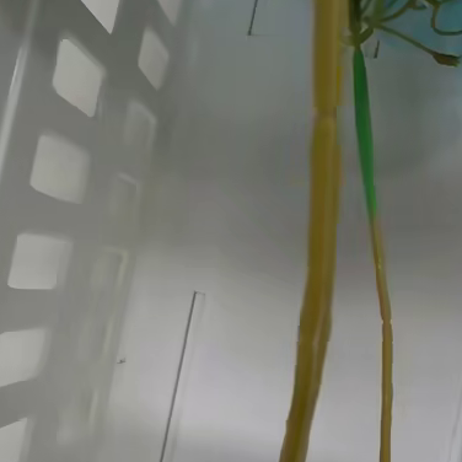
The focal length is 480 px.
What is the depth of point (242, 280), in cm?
18.9
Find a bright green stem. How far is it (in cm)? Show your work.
Location: (360, 81)
Opposite edges: (356, 47), (371, 219)
Apparent size = √((371 - 356)² + (219 - 47)²) = 173 px
Real size ≈ 6.9 cm
Distance from the camera = focal length × real size / apparent size = 480 × 6.9 / 173 = 19.1 cm
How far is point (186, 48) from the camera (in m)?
0.194
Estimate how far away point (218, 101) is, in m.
0.194
